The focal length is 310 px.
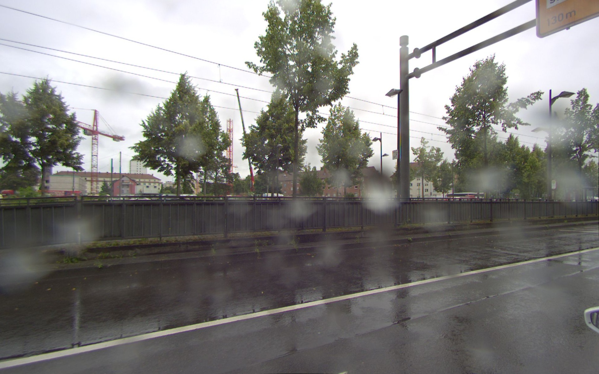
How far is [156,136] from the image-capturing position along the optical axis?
29.1 m

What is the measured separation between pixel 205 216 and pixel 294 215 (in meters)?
2.36

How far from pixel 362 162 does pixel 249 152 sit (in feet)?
44.8

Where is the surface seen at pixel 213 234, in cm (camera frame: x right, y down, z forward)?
(-202, 100, 700)

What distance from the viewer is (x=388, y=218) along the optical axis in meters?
10.1

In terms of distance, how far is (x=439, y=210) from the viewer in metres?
11.4

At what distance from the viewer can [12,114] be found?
21632 millimetres

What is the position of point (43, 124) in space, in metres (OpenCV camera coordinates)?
(-20.09, -4.81, 23.89)

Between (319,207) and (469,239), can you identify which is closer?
(319,207)

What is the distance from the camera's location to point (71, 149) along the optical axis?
25.4 metres

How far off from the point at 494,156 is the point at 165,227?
14405mm

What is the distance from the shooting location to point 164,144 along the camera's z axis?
27982 mm

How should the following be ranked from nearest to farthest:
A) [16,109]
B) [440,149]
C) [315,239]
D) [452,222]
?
[315,239] → [452,222] → [16,109] → [440,149]

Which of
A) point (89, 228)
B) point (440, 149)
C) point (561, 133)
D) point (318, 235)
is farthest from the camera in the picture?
point (440, 149)

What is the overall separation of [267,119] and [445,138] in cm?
1986

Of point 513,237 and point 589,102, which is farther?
point 589,102

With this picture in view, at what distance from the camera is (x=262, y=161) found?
1269 inches

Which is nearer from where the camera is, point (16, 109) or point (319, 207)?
point (319, 207)

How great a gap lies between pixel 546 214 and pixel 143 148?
2926cm

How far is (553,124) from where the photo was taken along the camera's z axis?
19.8 m

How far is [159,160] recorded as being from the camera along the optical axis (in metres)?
28.3

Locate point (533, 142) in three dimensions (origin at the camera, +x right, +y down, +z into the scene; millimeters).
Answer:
(48451, -9289, 64127)

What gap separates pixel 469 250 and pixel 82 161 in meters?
29.4
